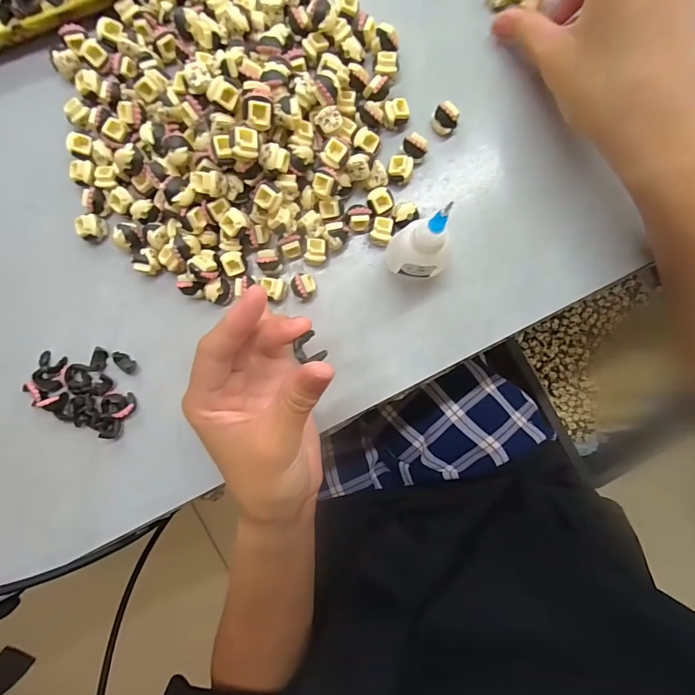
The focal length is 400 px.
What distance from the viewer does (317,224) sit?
246 mm

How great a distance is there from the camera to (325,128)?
23.5cm

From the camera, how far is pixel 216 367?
0.623 ft

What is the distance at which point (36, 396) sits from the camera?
25.2 cm

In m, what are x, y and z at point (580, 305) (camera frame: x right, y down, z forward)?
(0.504, -0.092, 0.871)

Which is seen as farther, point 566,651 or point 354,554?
point 354,554

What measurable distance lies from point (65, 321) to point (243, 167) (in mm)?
151

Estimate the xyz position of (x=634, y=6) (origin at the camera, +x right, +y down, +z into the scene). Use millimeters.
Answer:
(128, -152, 180)

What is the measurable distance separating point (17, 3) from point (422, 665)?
0.479 metres

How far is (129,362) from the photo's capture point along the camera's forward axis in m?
0.256

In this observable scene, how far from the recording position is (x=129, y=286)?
0.258 meters

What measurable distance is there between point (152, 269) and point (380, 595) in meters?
0.264

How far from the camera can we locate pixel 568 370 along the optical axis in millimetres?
871

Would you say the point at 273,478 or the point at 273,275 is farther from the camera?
the point at 273,275

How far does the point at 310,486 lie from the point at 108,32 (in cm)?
30.3

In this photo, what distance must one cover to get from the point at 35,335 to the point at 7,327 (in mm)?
19

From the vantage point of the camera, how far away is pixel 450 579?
0.915 ft

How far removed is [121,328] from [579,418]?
0.890m

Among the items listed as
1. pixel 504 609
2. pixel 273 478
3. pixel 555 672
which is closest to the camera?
pixel 273 478

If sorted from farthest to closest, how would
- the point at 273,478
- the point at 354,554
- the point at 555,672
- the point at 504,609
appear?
the point at 354,554 > the point at 504,609 > the point at 555,672 > the point at 273,478

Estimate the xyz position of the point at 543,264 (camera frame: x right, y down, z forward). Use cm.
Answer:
(12.4, -5.2, 25.5)

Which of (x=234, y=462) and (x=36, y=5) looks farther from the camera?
(x=36, y=5)

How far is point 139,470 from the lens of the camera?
261 mm
